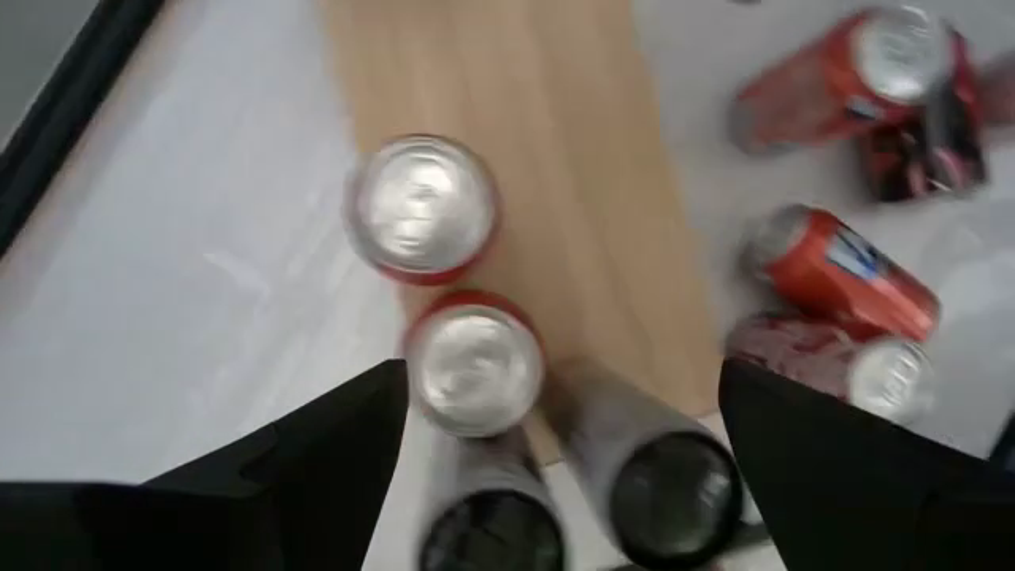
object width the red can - 2.3 inches
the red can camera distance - 8.0 inches
